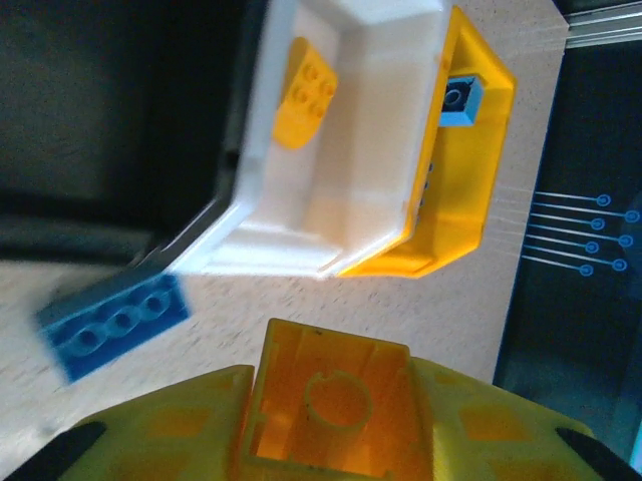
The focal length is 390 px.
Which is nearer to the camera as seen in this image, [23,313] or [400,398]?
[400,398]

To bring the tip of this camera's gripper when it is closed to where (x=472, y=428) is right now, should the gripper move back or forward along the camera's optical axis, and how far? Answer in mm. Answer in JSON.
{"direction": "back", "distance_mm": 29}

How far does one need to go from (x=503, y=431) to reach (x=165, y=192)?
0.15 meters

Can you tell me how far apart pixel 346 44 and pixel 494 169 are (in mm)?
155

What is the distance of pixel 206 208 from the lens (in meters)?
0.15

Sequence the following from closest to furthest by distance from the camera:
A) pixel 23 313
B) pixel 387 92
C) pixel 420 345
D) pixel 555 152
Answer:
pixel 23 313 < pixel 387 92 < pixel 420 345 < pixel 555 152

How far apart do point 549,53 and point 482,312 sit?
0.39 meters

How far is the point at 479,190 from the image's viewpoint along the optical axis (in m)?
0.32

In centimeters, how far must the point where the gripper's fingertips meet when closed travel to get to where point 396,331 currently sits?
33.6

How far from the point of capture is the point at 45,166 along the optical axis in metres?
0.17

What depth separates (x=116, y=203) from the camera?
18.7cm

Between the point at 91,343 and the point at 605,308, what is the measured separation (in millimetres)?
681

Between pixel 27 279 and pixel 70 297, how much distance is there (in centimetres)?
2.0

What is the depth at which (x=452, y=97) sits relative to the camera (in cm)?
30.6

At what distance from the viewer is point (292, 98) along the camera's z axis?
9.18 inches

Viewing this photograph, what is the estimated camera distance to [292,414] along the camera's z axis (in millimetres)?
85

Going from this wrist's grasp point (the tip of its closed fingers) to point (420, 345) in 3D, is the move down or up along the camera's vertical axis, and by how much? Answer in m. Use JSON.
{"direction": "down", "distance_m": 0.090}

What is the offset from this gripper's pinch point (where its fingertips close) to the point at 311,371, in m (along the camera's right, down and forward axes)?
(-0.003, -0.005, -0.006)

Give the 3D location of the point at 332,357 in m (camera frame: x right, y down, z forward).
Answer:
(0.003, 0.026, 0.088)

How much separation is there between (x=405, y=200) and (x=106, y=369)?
192mm

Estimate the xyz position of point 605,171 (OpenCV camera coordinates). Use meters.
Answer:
(0.434, -0.104, 0.589)

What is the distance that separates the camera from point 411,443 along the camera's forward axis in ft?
0.19

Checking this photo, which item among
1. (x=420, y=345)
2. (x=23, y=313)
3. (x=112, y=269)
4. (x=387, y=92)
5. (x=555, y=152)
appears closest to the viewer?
(x=23, y=313)

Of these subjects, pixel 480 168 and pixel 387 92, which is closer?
pixel 387 92

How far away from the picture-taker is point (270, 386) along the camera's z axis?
0.279 feet

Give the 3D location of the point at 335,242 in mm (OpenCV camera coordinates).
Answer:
(10, 1, 258)

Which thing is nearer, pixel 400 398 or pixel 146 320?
pixel 400 398
